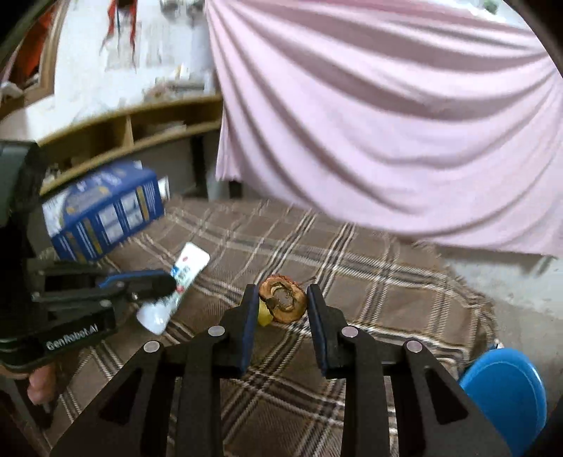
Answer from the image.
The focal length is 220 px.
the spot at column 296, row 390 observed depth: 12 cm
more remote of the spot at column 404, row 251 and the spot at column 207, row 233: the spot at column 207, row 233
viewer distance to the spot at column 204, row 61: 82 cm
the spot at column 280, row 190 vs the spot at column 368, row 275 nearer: the spot at column 368, row 275
